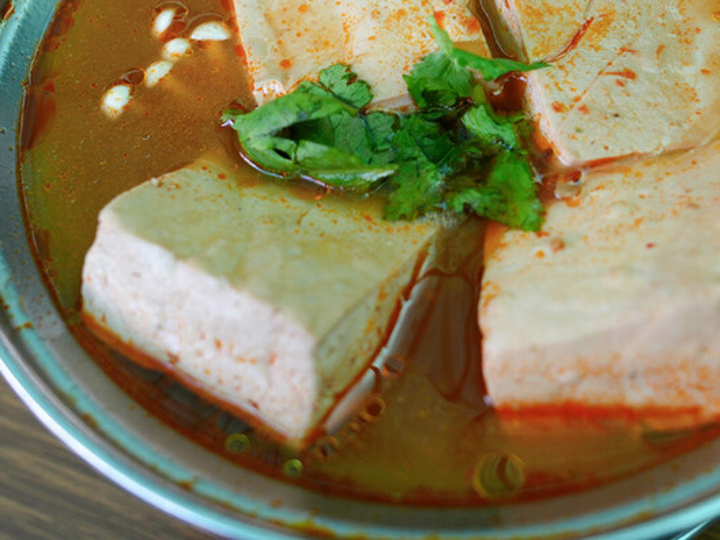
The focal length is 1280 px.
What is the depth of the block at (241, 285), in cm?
26.4
